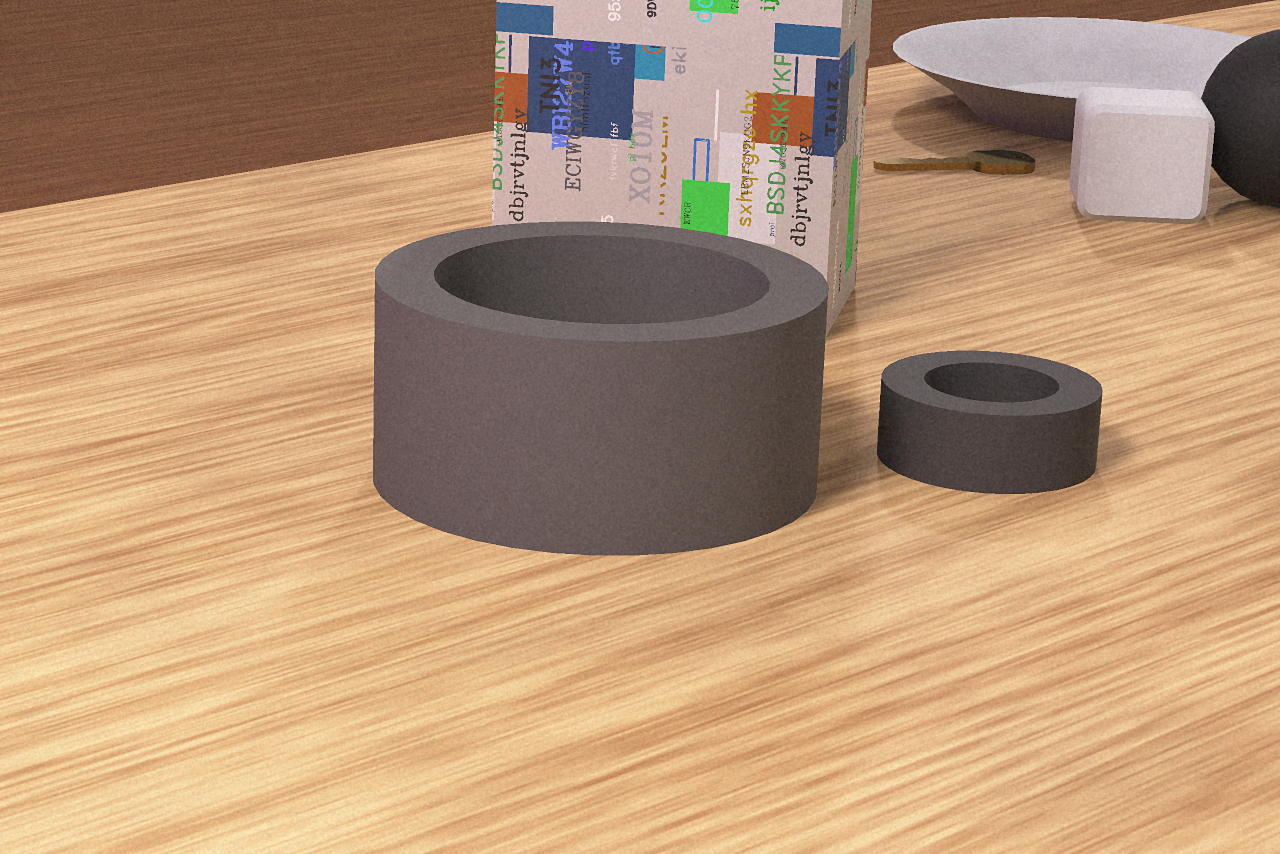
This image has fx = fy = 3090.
[request] what is distance of the key at pixel x=972, y=161 to the camera
Answer in metres.
[reply] 1.028 metres
[request] Estimate the distance between the camera and the plate at pixel x=1059, y=64. Answer in metres.
[reply] 1.164 metres
[request] From where this photo was taken, how far away is the surface at x=385, y=190 in metres?
[reply] 0.972 metres
[request] What distance separates the surface at x=378, y=477 from the camera in metres?
[reply] 0.698 metres
[request] At what distance from the camera does the surface at x=1178, y=106 appear in metres?
[reply] 0.958 metres
